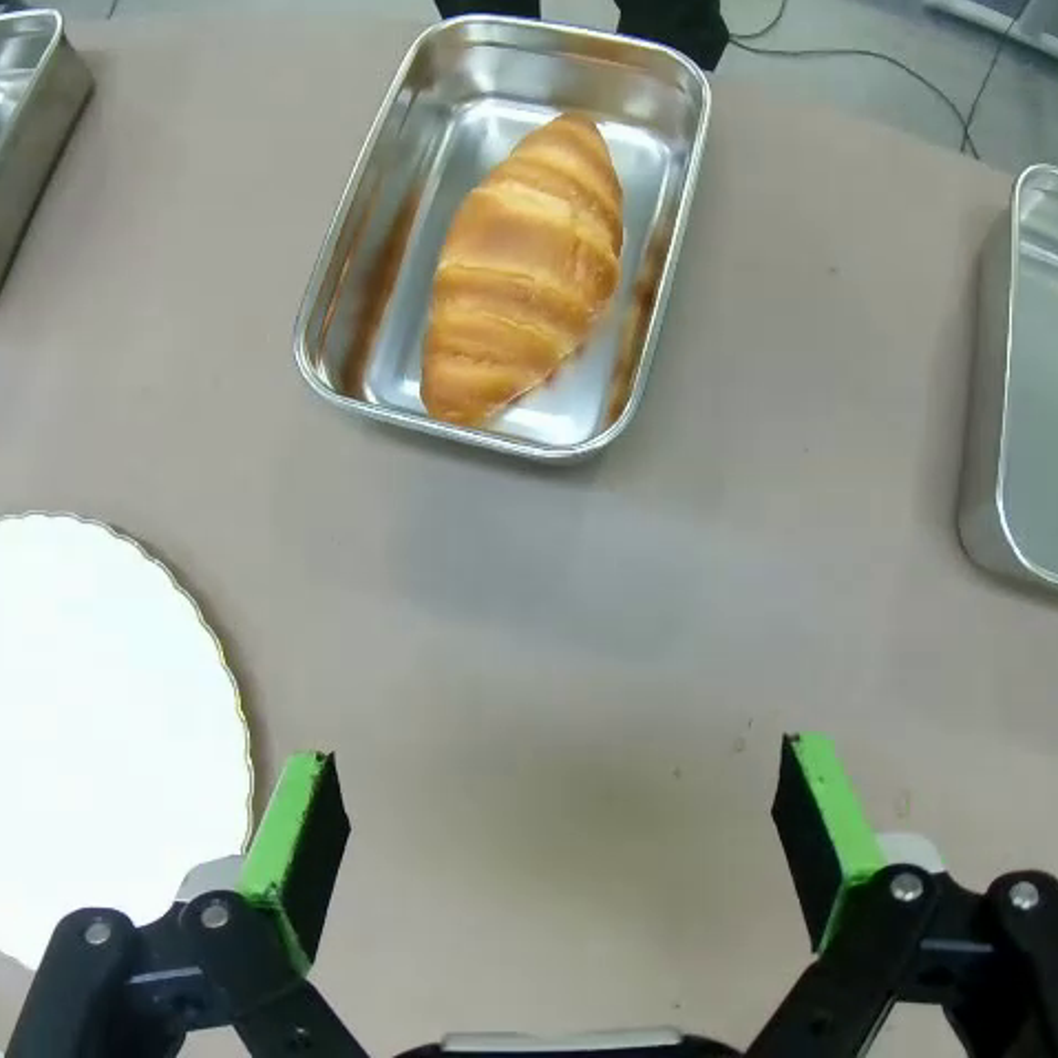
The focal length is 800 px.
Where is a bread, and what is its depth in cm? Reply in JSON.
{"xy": [522, 268], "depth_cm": 28.7}
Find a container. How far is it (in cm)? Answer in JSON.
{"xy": [356, 283], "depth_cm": 30.7}
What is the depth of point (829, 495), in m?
0.313
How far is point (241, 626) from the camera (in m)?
0.324
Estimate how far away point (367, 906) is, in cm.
30.7
